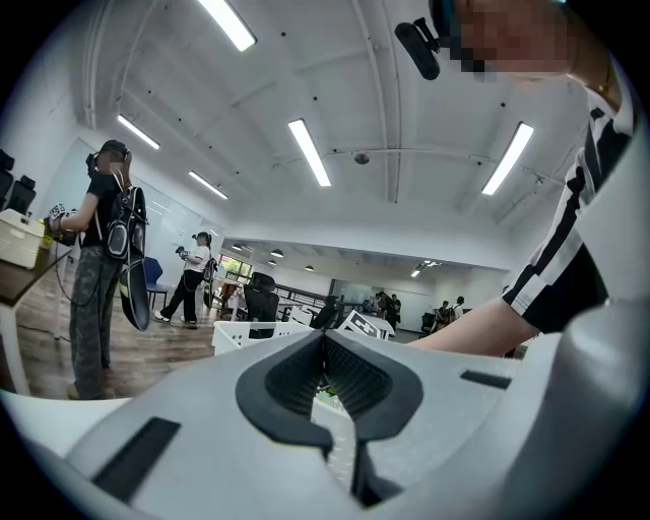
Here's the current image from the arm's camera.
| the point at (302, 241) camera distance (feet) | 12.6 |
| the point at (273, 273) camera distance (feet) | 18.1 |
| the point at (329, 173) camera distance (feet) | 10.4 |
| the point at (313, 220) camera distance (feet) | 12.7 |
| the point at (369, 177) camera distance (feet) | 9.8 |
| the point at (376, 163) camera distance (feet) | 8.4 |
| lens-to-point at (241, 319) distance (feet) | 10.0 |
